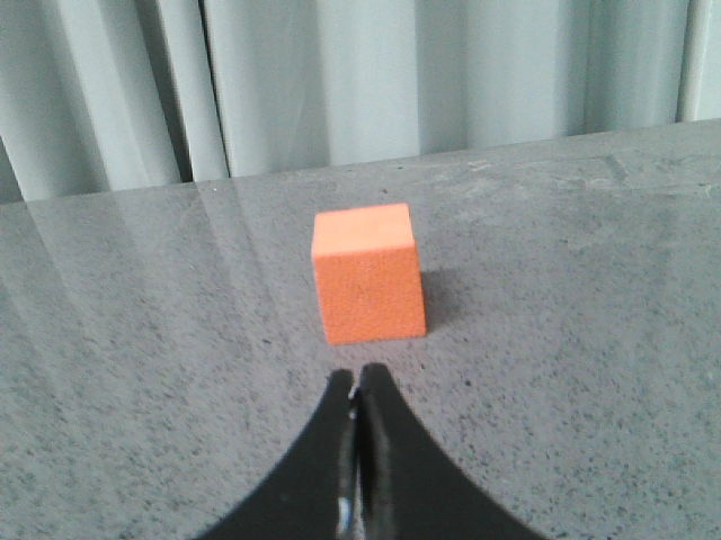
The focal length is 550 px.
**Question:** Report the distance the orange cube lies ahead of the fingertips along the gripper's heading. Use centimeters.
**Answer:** 18.7

